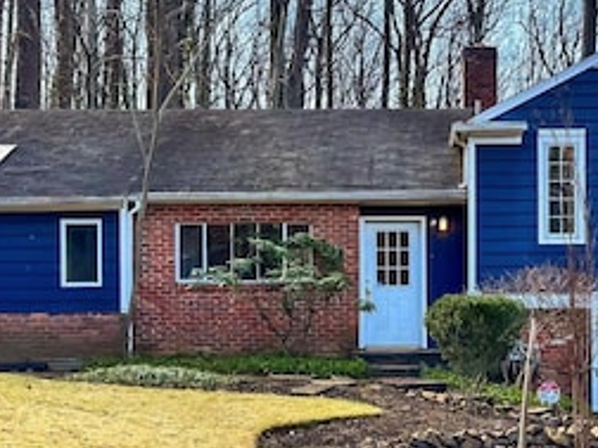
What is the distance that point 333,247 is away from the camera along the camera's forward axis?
1480cm

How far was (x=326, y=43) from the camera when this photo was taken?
29955 mm

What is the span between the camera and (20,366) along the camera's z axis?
47.2ft

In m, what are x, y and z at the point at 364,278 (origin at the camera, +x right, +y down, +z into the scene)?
(1.04, 0.86, 15.00)

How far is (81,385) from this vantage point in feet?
34.8

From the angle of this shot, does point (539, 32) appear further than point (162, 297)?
Yes

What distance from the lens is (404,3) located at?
29706mm

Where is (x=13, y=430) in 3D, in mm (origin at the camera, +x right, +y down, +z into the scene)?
(-1943, 1429, 6774)

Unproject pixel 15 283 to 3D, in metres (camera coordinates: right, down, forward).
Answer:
(-4.43, 0.98, 15.85)

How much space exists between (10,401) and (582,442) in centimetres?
463

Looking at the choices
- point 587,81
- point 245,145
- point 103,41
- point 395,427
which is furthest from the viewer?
point 103,41

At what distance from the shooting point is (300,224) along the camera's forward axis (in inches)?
601

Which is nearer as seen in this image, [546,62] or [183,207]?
[183,207]

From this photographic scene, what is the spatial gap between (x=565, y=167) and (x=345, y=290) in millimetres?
3846

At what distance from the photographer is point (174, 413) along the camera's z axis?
873cm

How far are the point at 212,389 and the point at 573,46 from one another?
23862 millimetres

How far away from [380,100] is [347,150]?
1495 centimetres

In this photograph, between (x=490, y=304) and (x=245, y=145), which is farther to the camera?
(x=245, y=145)

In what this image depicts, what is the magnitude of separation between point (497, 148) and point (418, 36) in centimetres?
1722

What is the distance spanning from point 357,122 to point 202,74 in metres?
13.0

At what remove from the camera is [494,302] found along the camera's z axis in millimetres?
11909

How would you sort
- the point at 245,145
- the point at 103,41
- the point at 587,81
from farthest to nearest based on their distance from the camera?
the point at 103,41, the point at 245,145, the point at 587,81

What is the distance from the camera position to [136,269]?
15.2 metres
